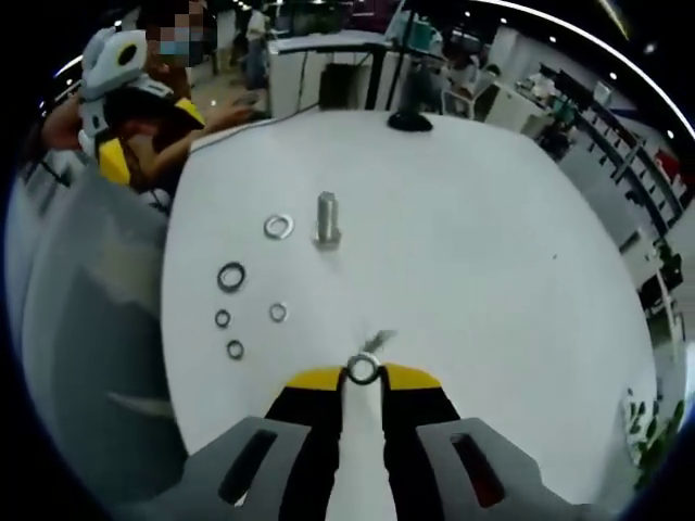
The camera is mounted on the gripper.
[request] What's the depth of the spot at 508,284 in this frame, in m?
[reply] 0.26 m
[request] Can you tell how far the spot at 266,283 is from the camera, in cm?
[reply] 23 cm
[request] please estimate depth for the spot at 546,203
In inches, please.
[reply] 16 in
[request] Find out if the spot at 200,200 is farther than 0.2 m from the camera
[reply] yes
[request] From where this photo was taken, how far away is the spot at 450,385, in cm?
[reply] 19 cm
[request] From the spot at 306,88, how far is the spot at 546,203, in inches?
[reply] 77 in
